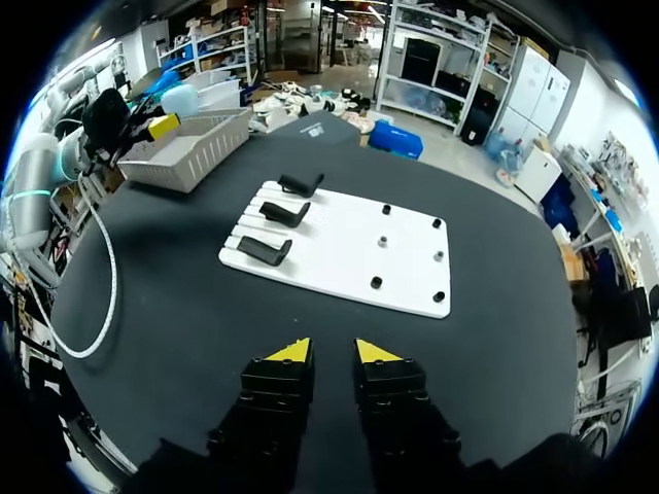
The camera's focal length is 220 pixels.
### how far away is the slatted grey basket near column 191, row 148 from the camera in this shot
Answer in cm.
28 cm.

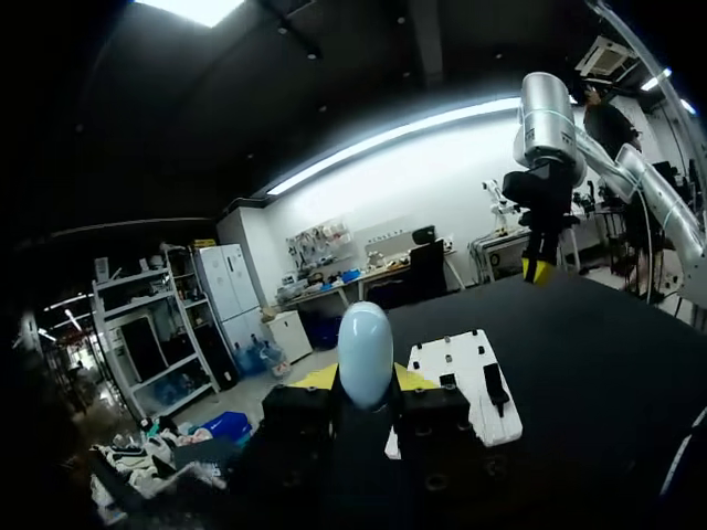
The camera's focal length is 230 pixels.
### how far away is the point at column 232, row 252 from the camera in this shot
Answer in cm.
316 cm.

